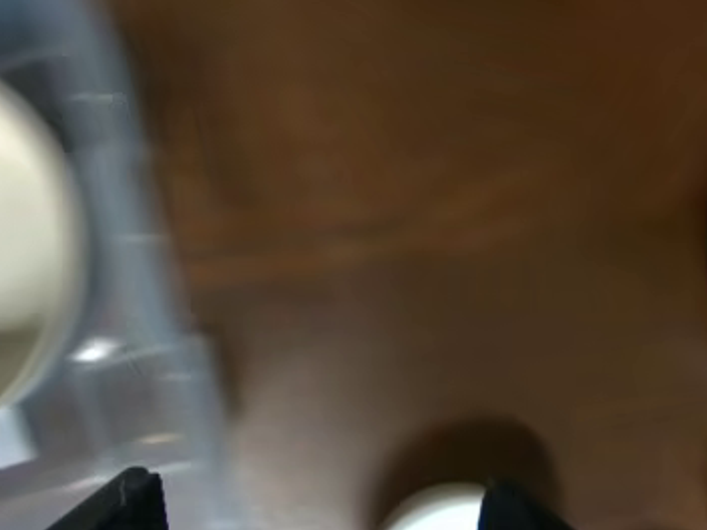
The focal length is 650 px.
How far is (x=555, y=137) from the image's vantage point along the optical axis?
1.188ft

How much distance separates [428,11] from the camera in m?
0.36

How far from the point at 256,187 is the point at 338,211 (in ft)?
0.15

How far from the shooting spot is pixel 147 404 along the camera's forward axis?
0.36 m

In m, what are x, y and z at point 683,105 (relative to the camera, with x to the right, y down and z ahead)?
(0.178, -0.086, 0.365)

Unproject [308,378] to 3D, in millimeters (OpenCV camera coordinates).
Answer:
(-26, 64, 362)

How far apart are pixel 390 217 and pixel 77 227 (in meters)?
0.17

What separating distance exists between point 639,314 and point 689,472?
0.10m

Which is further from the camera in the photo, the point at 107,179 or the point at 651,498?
the point at 651,498

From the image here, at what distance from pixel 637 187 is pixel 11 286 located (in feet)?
1.14

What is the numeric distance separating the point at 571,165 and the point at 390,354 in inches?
5.61

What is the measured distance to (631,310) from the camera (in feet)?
1.21

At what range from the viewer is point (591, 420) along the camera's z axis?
0.37 meters

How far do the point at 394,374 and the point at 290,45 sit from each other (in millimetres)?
189

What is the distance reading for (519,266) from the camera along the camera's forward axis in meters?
0.36

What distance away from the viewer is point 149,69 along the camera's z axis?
1.148 ft

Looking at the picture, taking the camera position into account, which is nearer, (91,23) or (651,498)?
(91,23)

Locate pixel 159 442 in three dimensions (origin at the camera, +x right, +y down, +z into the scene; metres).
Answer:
(-0.110, 0.100, 0.359)

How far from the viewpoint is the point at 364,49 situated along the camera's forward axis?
0.35m

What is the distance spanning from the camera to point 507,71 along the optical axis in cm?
35.9
